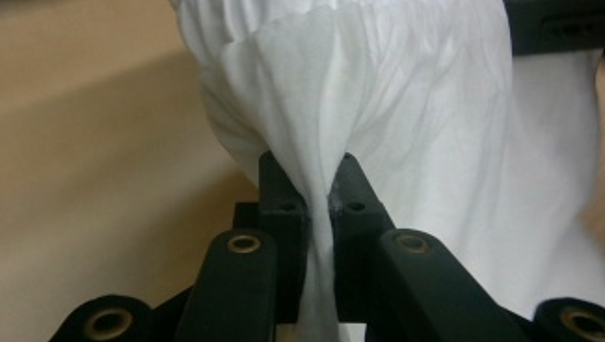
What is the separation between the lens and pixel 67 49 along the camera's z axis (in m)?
0.234

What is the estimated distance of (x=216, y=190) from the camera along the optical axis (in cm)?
21.8

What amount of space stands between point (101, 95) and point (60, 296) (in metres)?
0.114

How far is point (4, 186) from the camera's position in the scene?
18.5 cm

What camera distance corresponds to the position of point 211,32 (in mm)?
121

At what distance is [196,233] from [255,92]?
123mm

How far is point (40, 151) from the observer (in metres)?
0.199

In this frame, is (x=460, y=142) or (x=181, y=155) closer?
(x=460, y=142)

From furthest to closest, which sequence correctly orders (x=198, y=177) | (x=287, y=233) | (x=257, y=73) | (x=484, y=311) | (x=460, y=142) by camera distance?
(x=198, y=177) → (x=460, y=142) → (x=257, y=73) → (x=287, y=233) → (x=484, y=311)

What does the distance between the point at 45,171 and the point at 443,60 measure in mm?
195

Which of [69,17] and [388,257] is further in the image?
[69,17]

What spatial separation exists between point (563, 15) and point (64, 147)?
232mm

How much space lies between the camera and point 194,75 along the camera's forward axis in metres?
0.252

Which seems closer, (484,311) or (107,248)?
(484,311)

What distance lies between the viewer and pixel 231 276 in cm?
6.4

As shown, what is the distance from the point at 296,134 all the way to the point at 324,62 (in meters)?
0.026

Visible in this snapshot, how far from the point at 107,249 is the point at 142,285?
25 millimetres

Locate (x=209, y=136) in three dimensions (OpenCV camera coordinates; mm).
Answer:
(-55, -20, 233)

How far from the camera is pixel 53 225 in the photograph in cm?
18.4

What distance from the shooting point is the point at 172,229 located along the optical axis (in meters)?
0.201

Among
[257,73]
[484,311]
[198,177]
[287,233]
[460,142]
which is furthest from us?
[198,177]

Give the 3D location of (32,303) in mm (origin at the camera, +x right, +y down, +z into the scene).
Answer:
(-118, 58, 166)

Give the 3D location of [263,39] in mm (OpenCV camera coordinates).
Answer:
(-11, -36, 109)
